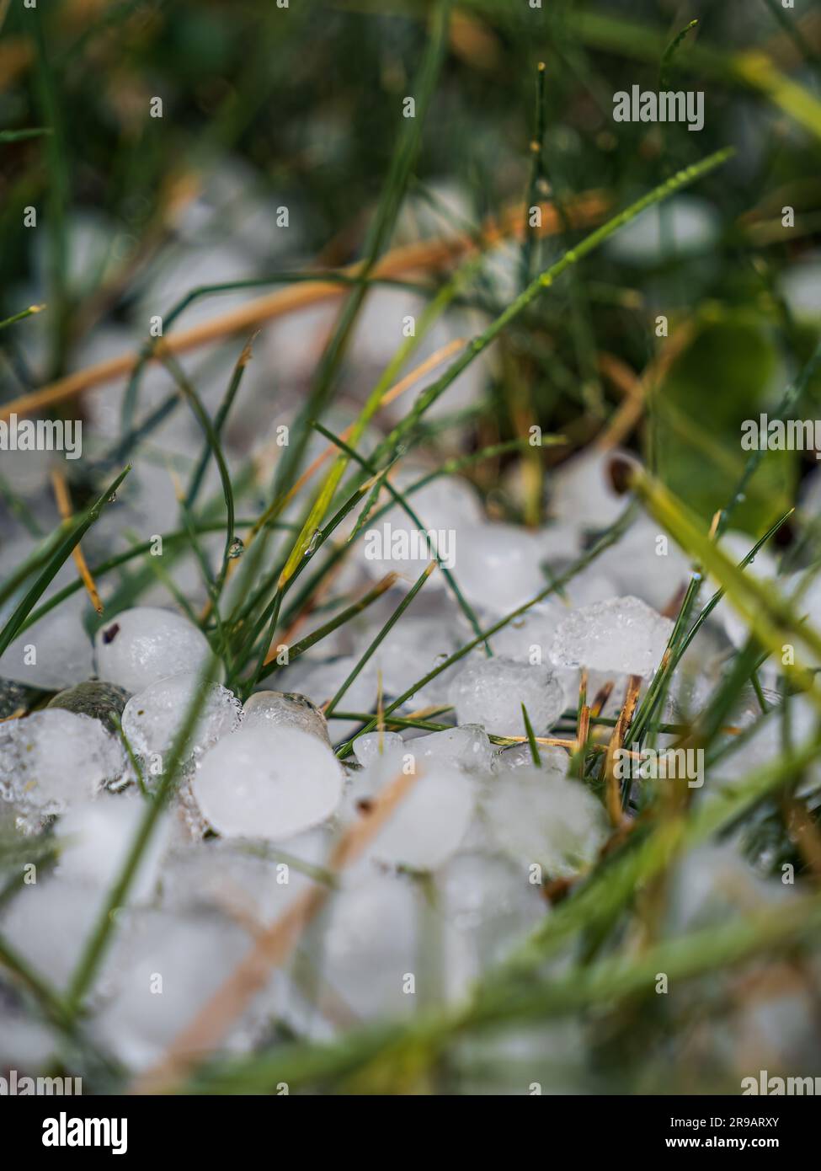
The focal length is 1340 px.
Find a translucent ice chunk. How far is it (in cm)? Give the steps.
Pixel: (267, 783)
Endpoints: (194, 792), (341, 774)
Size in pixels = √((341 - 194)² + (792 - 774)²) = 148 px
True size ≈ 1.2 cm
Depth = focal length · true size / size in pixels = 1340 · 1.2 / 148 = 10.9 cm
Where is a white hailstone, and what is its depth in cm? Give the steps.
Pixel: (242, 876)
Endpoints: (162, 889), (324, 862)
Size in pixels = √((324 - 162)² + (889 - 862)²) = 164 px
True size ≈ 1.3 cm
Depth = focal length · true size / size in pixels = 1340 · 1.3 / 164 = 10.6 cm
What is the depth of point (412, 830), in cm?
10.1
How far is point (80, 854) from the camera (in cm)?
10.2
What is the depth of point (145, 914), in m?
0.10
